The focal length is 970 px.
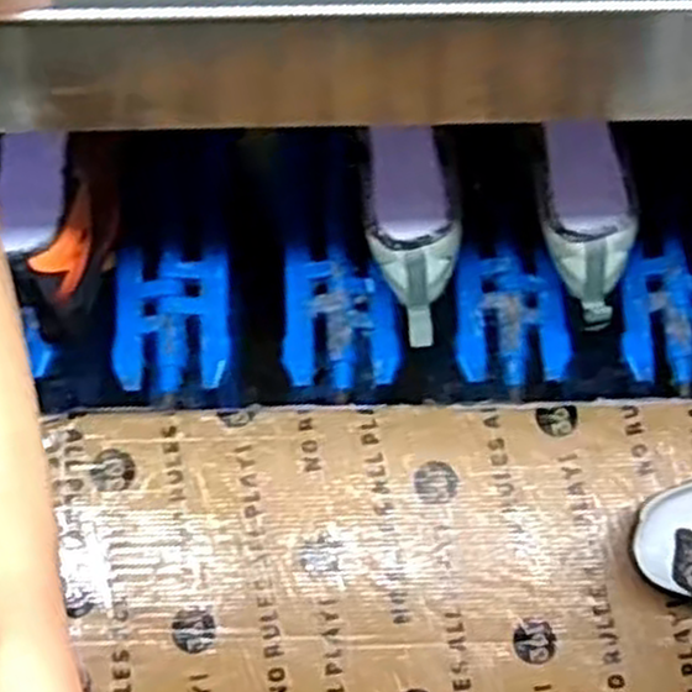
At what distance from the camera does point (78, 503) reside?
717 millimetres

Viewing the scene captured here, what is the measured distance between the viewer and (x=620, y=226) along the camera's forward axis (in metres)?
0.706

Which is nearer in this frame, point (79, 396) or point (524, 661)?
point (524, 661)

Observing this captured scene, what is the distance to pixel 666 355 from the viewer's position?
78.5cm

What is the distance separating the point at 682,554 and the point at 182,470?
1.194ft

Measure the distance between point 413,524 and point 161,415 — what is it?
207 mm

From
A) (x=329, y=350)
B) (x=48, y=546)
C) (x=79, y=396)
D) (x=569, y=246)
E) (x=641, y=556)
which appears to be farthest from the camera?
(x=79, y=396)

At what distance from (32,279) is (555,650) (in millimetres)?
461

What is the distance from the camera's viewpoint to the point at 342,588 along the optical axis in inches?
27.22

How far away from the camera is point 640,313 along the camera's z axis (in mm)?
792

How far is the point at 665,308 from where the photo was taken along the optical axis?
31.25 inches

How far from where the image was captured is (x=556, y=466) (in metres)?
0.719

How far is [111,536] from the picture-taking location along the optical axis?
0.709 m

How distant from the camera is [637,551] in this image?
2.120 ft

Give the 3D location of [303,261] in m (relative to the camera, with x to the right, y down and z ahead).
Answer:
(-0.033, -0.066, 0.820)

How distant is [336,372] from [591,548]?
0.245 m

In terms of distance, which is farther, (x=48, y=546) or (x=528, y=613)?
(x=528, y=613)

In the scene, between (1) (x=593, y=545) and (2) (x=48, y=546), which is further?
(1) (x=593, y=545)

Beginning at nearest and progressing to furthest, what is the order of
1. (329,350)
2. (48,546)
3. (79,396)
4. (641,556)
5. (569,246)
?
(48,546)
(641,556)
(569,246)
(329,350)
(79,396)

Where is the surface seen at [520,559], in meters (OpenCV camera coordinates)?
(0.130, 0.158, 0.696)

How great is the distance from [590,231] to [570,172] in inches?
2.54

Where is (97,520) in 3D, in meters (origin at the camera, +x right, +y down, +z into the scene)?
(-0.182, 0.130, 0.712)

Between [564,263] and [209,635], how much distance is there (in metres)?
0.379
